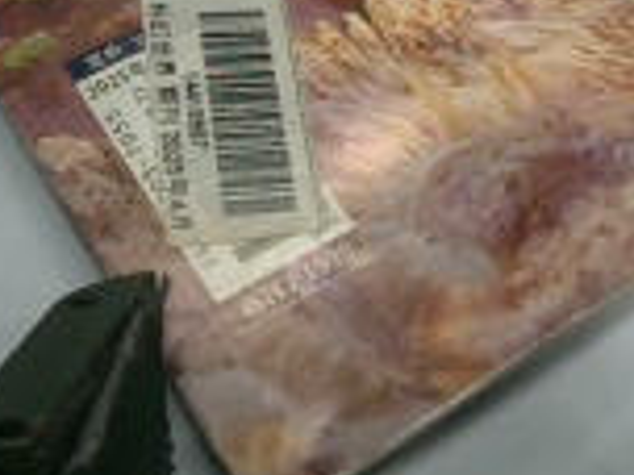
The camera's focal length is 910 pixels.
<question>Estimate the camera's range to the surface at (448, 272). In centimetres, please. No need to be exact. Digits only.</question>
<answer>10</answer>
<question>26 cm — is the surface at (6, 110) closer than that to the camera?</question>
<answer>yes</answer>
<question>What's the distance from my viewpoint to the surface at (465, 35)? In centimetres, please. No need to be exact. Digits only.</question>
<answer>13</answer>
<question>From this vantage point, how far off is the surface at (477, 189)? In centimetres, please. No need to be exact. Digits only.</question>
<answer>11</answer>
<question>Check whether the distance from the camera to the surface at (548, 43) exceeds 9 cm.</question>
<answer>yes</answer>
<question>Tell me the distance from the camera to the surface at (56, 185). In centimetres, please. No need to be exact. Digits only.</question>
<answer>12</answer>
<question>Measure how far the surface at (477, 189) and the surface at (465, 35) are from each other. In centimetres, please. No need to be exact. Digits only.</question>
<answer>3</answer>
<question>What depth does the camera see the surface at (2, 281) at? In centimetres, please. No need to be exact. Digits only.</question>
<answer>12</answer>
